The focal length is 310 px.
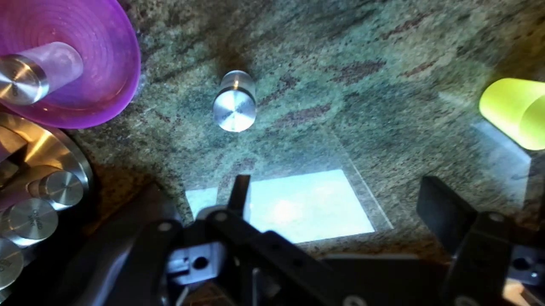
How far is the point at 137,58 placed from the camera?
35.8 centimetres

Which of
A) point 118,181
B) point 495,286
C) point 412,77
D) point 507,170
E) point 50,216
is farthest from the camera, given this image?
point 507,170

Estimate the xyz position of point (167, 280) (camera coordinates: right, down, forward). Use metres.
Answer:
(-0.031, 0.036, 0.090)

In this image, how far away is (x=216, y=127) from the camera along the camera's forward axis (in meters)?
0.417

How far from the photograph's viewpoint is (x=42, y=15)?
0.337 meters

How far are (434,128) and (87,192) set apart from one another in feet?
1.596

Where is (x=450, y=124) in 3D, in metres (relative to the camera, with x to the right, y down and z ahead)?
(0.249, -0.042, 0.444)

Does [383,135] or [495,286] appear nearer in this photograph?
[495,286]

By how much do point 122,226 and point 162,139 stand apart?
120mm

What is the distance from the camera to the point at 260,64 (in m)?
0.384

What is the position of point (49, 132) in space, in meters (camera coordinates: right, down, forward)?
(-0.271, -0.026, 0.377)

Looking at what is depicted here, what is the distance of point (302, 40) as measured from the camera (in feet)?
1.229

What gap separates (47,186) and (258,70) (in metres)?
0.273

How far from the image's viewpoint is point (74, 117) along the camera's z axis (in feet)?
1.255

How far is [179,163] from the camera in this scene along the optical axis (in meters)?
0.437

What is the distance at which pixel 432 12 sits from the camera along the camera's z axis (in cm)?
37.2

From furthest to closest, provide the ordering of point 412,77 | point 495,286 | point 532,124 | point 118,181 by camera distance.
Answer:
point 118,181, point 412,77, point 532,124, point 495,286

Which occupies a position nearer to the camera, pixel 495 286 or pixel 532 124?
pixel 495 286

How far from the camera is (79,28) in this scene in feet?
1.135

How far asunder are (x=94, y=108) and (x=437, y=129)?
45.8cm

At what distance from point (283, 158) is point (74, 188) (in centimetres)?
26.4

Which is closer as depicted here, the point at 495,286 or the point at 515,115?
the point at 495,286

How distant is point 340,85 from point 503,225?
12.42 inches
